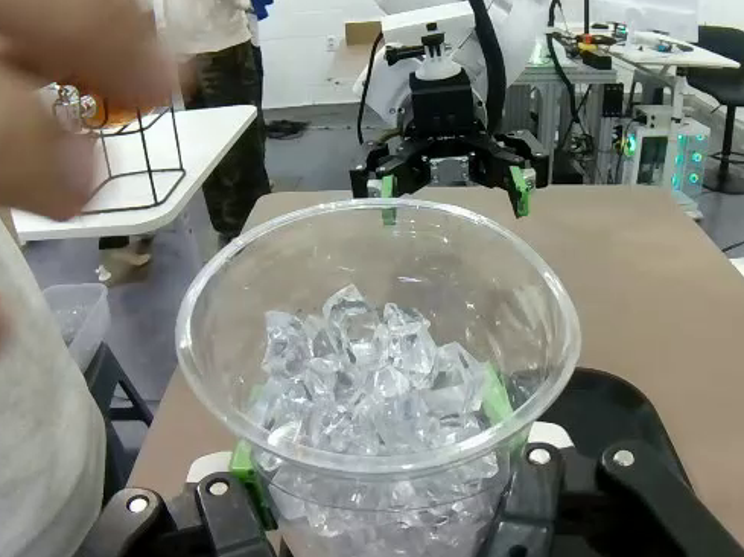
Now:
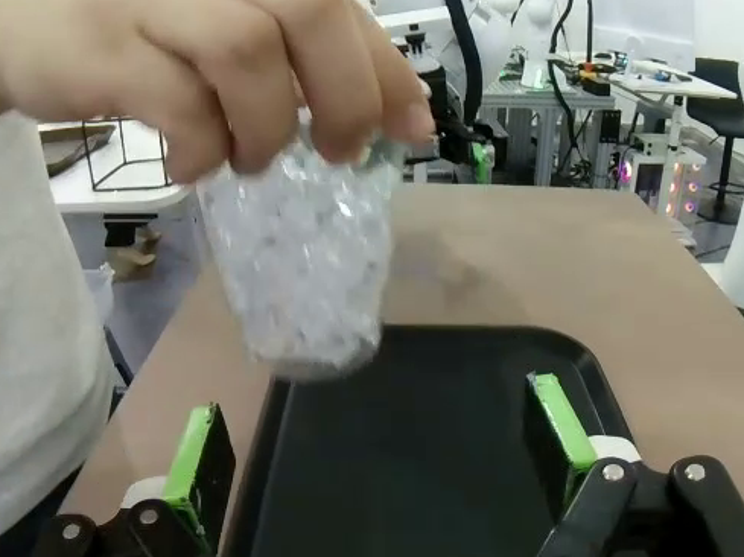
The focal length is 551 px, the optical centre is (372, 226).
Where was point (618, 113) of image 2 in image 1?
[620, 86]
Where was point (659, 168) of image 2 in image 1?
[663, 140]
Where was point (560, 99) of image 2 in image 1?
[561, 74]
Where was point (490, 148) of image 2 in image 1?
[528, 168]
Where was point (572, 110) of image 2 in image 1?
[573, 84]
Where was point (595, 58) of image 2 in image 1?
[593, 29]
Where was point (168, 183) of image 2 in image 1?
[158, 201]
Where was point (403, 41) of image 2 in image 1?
[419, 43]
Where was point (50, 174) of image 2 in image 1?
hidden
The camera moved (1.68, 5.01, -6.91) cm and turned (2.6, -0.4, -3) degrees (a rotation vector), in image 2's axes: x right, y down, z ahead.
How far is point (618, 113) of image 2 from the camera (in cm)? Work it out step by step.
Match in image 1: (620, 86)
Lens distortion: too large to triangulate
Estimated depth ≈ 208.5 cm
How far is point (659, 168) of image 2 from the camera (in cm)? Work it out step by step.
Match in image 1: (663, 140)
Lens distortion: too large to triangulate
Estimated depth ≈ 226.9 cm
